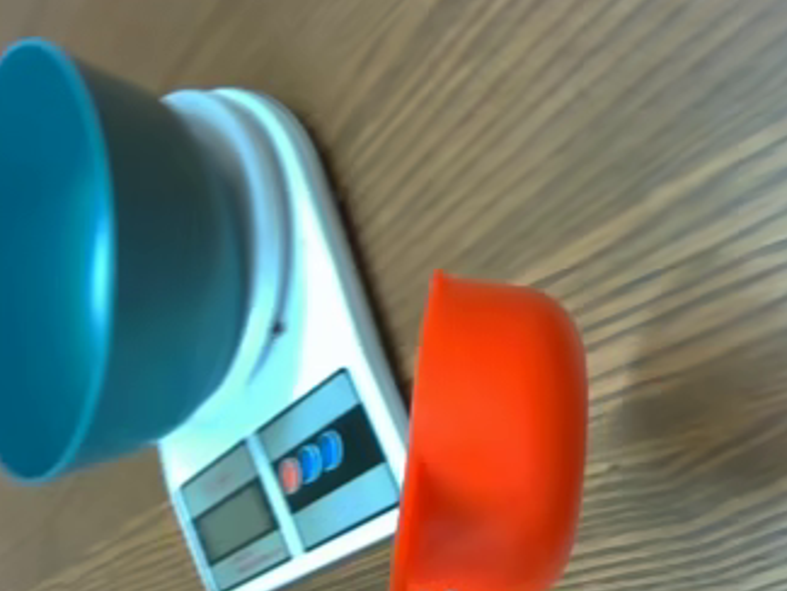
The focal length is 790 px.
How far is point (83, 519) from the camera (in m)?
0.507
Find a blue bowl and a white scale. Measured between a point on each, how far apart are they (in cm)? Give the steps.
Blue bowl: pixel (146, 330), depth: about 25.9 cm
White scale: pixel (286, 456), depth: about 32.2 cm
Offset in the image plane: about 5.9 cm
Depth offset = 32.2 - 25.9 = 6.3 cm
Straight-line distance = sqrt(offset in the image plane^2 + depth offset^2) = sqrt(5.9^2 + 6.3^2) = 8.6 cm
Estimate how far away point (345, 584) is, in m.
0.329
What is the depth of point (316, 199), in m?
0.307
